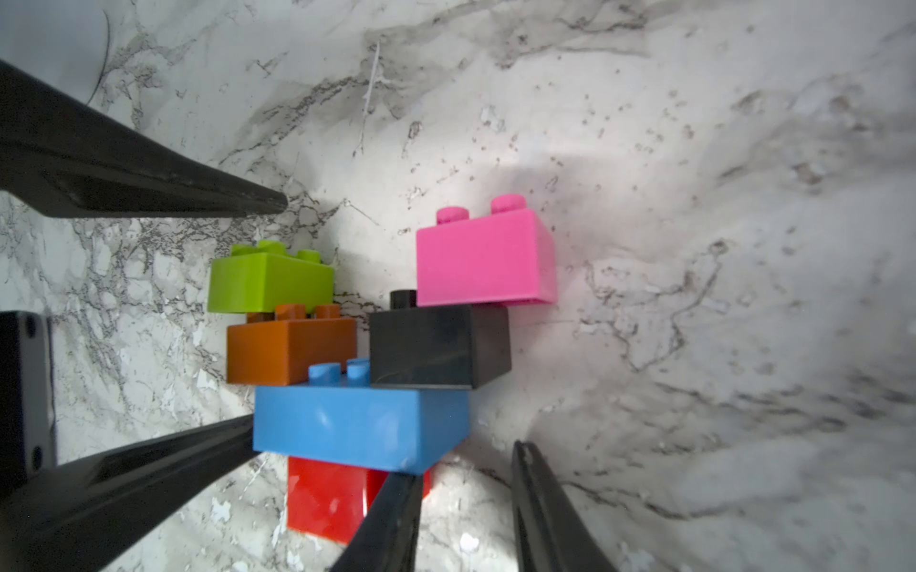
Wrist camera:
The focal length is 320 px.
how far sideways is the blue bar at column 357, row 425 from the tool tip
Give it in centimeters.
2.7 cm left
